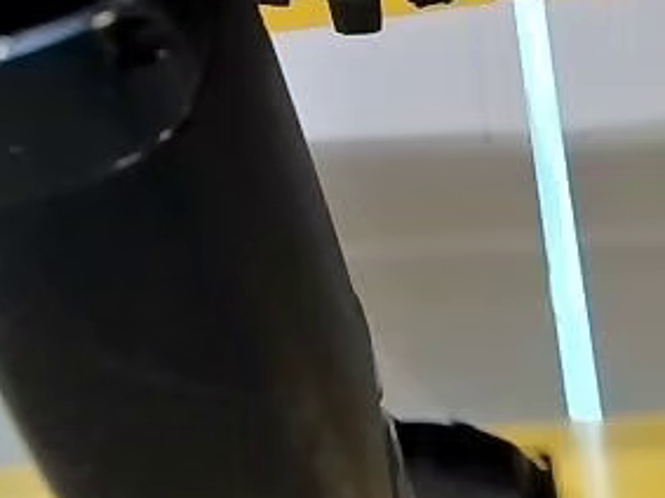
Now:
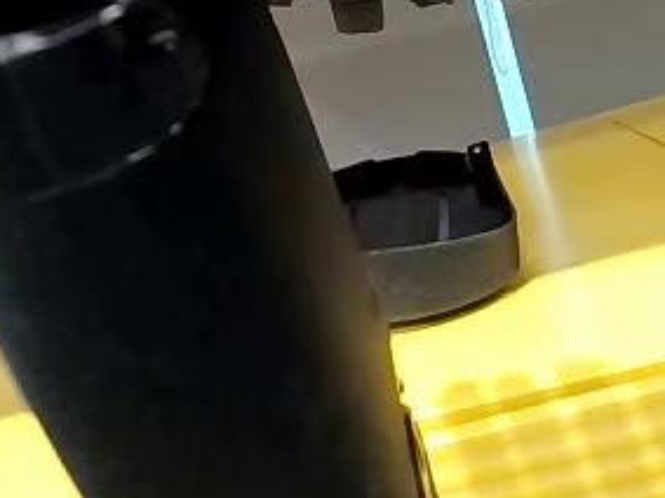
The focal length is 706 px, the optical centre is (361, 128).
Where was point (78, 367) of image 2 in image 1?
on the gripper
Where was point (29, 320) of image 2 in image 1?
on the gripper
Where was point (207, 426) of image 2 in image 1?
on the gripper
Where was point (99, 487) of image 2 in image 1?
on the gripper
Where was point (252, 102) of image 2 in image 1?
on the gripper
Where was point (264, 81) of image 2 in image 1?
on the gripper
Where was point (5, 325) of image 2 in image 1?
on the gripper
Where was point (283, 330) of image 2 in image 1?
on the gripper
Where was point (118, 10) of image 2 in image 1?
on the gripper
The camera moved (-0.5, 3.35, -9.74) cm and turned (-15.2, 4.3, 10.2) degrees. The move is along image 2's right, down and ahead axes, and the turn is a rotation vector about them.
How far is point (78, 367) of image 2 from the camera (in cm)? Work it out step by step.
In image 1: it moves with the camera, so can't triangulate
Depth by eye ≈ 6.4 cm
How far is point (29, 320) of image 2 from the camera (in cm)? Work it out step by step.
In image 1: it moves with the camera, so can't triangulate
Depth by eye ≈ 6.2 cm
